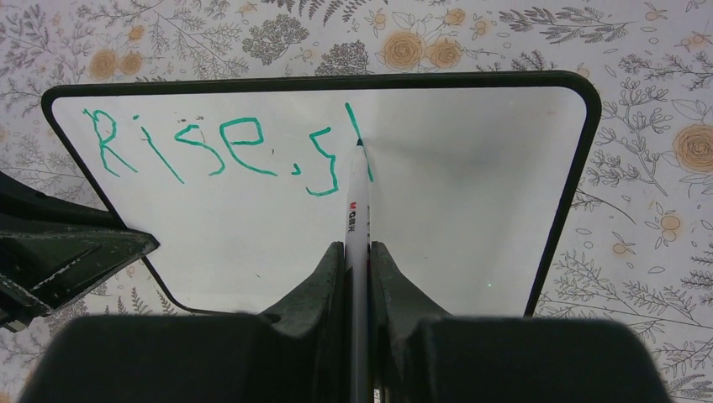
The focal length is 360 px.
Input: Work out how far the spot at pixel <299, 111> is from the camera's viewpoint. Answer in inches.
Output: 7.3 in.
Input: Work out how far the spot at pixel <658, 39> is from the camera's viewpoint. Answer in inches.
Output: 12.0 in.
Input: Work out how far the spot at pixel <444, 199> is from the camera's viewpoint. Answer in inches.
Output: 8.1 in.
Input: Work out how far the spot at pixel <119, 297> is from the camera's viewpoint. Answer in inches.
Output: 15.0 in.
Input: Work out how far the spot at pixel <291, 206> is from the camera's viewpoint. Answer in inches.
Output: 9.0 in.
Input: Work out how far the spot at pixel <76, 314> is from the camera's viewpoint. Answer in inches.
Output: 15.3 in.
